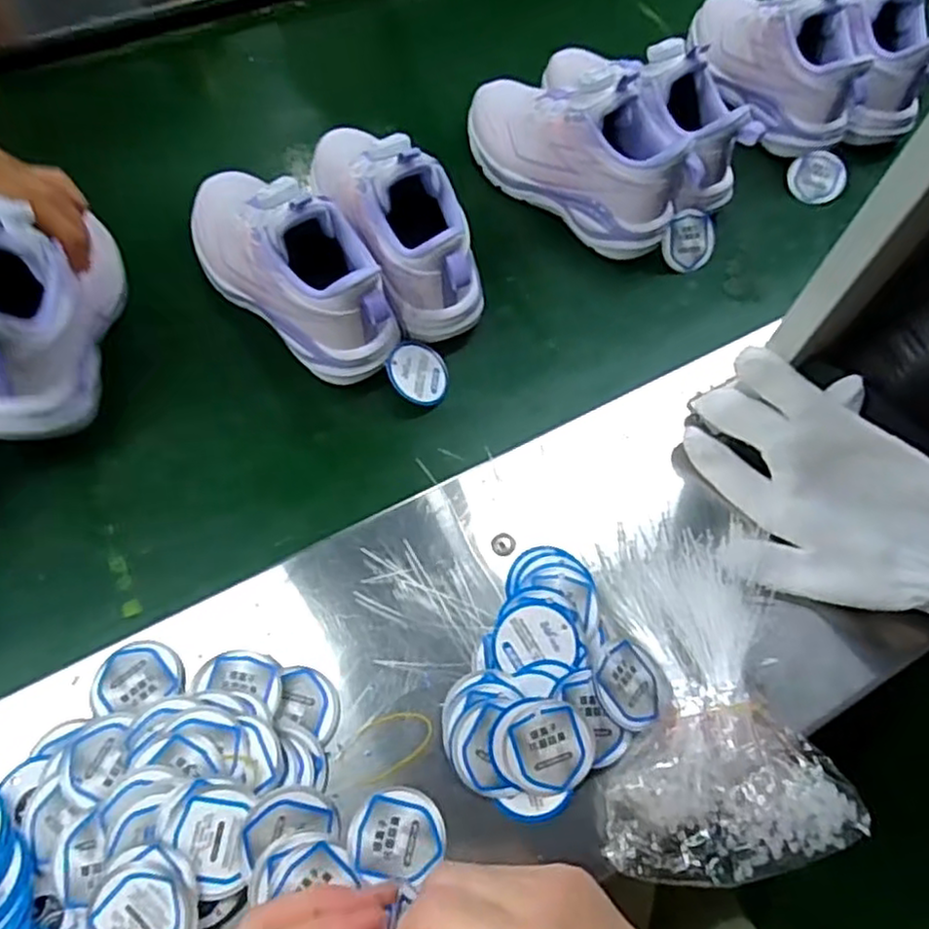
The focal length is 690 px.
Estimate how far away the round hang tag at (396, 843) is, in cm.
35.6
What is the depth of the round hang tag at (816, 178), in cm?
63.3
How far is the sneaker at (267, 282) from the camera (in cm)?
49.4
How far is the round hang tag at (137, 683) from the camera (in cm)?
38.6
